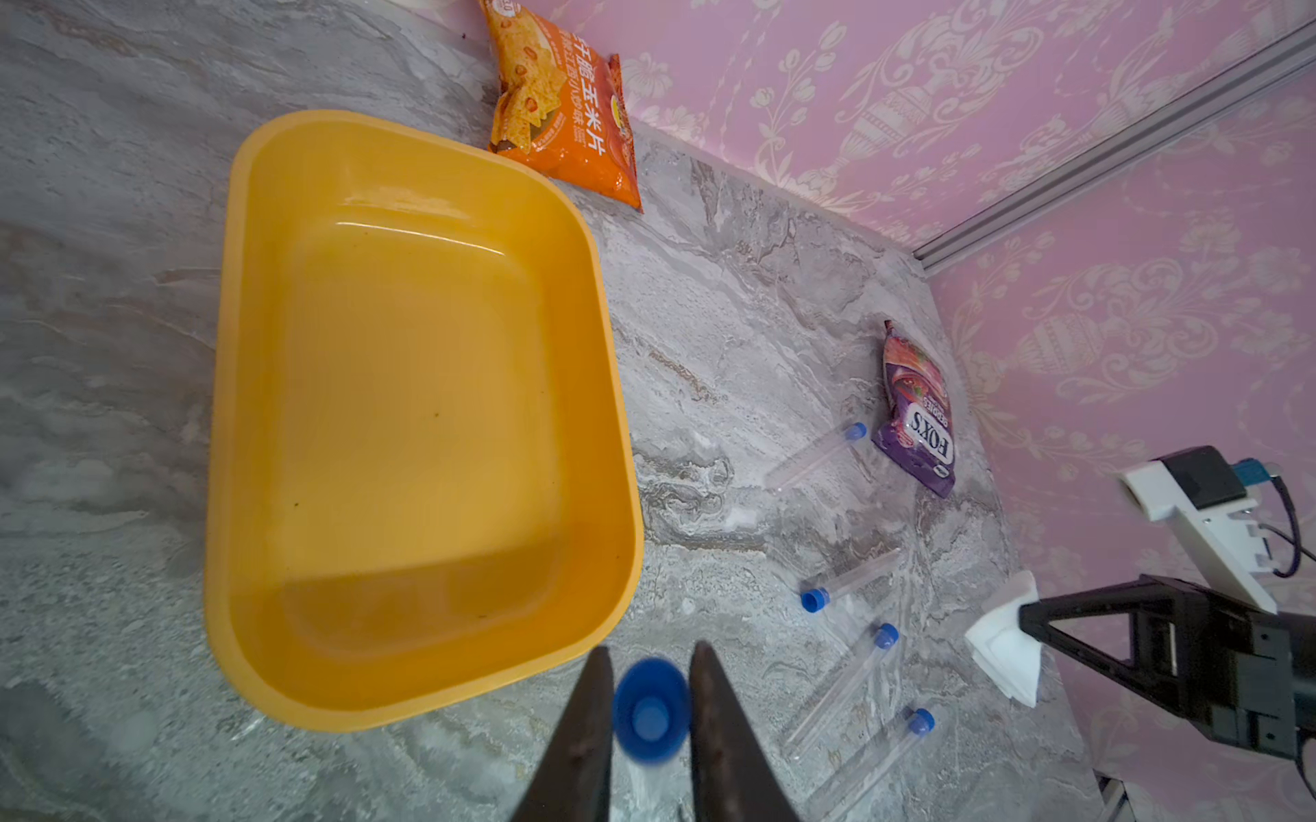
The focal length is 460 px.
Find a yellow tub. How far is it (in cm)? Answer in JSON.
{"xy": [217, 427], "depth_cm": 15.3}
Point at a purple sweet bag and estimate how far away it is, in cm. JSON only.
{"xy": [919, 420], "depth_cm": 51.1}
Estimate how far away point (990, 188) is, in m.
0.67
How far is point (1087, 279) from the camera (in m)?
0.64
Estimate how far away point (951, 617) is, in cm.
48.8
